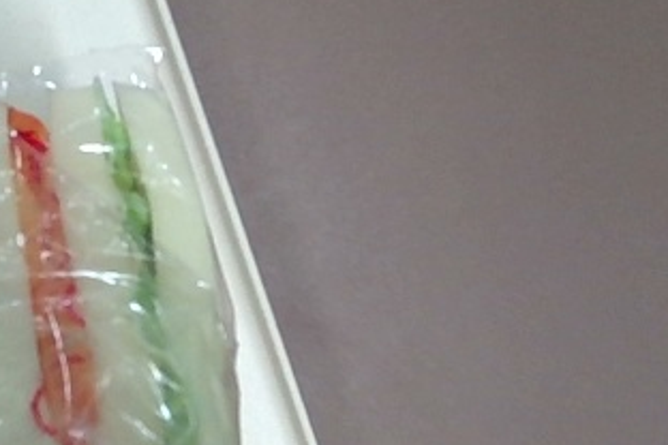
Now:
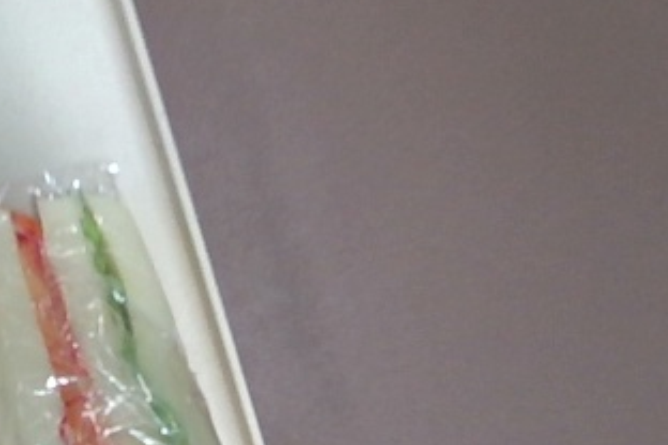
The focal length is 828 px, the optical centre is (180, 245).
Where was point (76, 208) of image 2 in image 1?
[96, 102]
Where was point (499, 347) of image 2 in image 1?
[483, 228]
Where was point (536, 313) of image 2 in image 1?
[517, 196]
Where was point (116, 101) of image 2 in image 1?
[130, 16]
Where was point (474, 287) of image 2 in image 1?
[458, 174]
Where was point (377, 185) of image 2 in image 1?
[367, 83]
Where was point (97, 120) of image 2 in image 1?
[114, 34]
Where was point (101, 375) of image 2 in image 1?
[124, 251]
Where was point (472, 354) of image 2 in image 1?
[458, 234]
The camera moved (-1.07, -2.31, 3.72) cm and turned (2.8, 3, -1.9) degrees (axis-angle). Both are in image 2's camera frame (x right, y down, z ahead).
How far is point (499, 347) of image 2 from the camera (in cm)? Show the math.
In image 1: (483, 228)
Lens distortion: small
Corrected for the turn = (483, 228) rotated by (-2.8, -3, 1.9) degrees = (435, 278)
Parallax in y = 278 - 347 = -69 px
Pixels from centre = 278 - 245 = 33 px
Depth = (focal length * move down - pixels from centre * move ahead) / parallax = (828 * (-2.31) - 33 * 3.72) / (-69) = (-1912.68 - 122.76) / (-69) = -2035.44 / (-69) = 29.5 cm
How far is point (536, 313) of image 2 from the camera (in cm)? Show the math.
In image 1: (517, 196)
Lens distortion: small
Corrected for the turn = (517, 196) rotated by (-2.8, -3, 1.9) degrees = (468, 247)
Parallax in x = 468 - 536 = -68 px
Pixels from centre = 468 - 180 = 288 px
Depth = (focal length * move right - pixels from centre * move ahead) / parallax = (828 * (-1.07) - 288 * 3.72) / (-68) = (-885.96 - 1071.36) / (-68) = -1957.32 / (-68) = 28.8 cm
